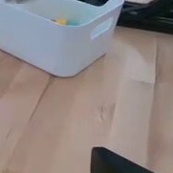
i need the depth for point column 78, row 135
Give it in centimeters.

35.2 cm

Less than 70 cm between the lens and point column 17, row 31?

yes

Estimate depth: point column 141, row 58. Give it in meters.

0.511 m

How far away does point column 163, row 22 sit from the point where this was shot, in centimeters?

58.6 cm

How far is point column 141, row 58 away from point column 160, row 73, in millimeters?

44 mm

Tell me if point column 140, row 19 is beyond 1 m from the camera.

no

